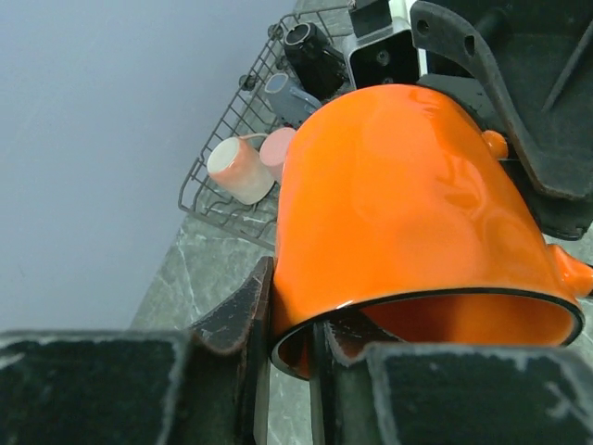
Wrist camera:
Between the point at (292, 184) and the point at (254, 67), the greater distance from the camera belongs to the point at (254, 67).
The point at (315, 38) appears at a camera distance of 58.3 cm.
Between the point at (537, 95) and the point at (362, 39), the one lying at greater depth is the point at (362, 39).
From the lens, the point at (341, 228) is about 10.3 cm away.
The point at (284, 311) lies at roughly 10.4 cm from the camera.
